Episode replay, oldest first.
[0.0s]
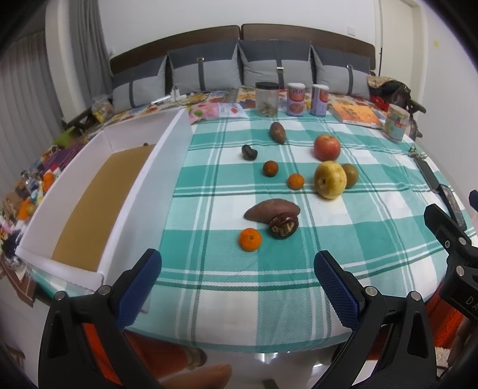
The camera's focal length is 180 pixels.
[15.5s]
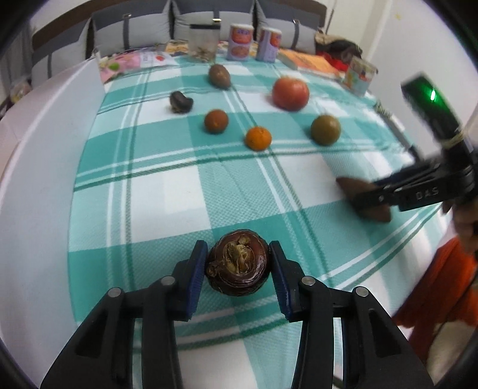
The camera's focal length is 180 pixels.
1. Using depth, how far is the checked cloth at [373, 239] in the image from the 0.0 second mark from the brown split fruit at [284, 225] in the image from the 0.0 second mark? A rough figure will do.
0.17 m.
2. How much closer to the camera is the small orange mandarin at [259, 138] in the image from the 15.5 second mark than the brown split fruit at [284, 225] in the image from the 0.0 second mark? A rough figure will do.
0.04 m.
